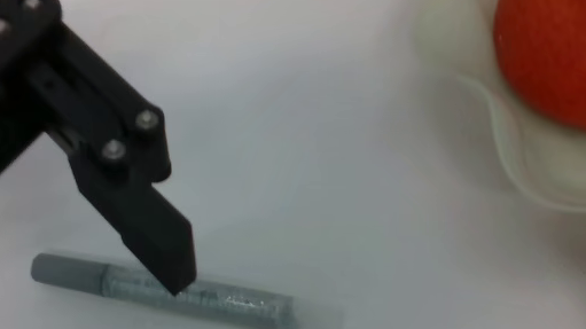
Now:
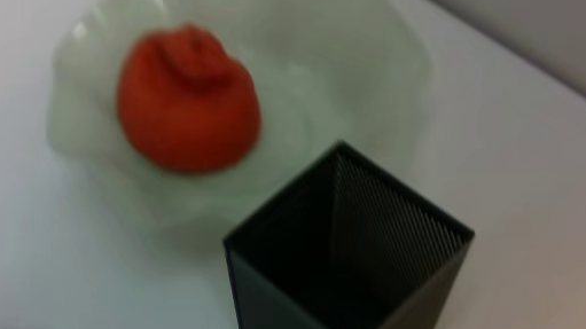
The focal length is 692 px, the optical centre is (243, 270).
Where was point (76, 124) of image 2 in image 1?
[451, 25]
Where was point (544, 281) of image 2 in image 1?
out of view
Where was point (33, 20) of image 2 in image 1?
out of view
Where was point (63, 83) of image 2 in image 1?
out of view
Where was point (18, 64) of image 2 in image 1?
out of view
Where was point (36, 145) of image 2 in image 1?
[359, 45]
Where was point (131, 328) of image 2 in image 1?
out of view
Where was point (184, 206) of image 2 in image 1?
[561, 180]
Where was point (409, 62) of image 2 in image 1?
out of view
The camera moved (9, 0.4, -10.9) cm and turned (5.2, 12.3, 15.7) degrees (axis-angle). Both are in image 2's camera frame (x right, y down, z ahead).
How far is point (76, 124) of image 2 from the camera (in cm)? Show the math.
In image 1: (451, 25)
Lens distortion: small
Corrected for the turn = (451, 25) rotated by (-5.2, -12.3, -15.7) degrees = (234, 75)
Parallax in x = 234 - 76 = 158 px
Pixels from centre = 234 - 243 = -9 px
Depth = (focal length × move right - pixels from centre × move ahead) / parallax = (692 × 9 - (-9) × (-10.9)) / 158 = (6228 - 98.1) / 158 = 6129.9 / 158 = 38.8 cm
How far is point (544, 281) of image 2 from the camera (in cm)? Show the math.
In image 1: out of view, so can't triangulate
Depth by eye ≈ 37.9 cm
